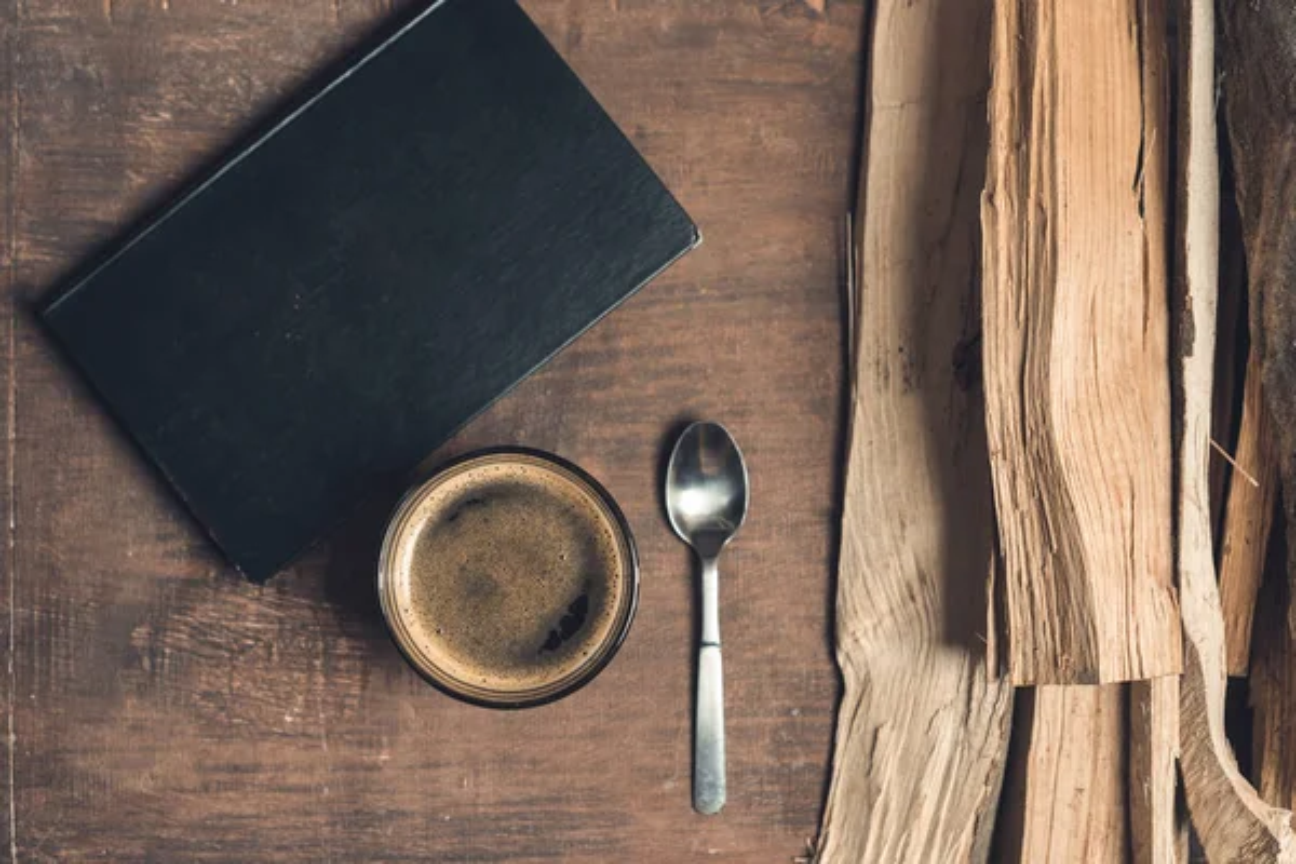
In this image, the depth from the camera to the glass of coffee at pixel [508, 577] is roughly 596 millimeters.
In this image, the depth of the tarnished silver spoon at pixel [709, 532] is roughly 615 millimeters.
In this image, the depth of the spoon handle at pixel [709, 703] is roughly 615 millimeters.
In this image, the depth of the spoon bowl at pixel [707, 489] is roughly 615 millimeters.
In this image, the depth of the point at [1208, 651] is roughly 586 millimeters.
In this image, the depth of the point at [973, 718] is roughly 609 millimeters.
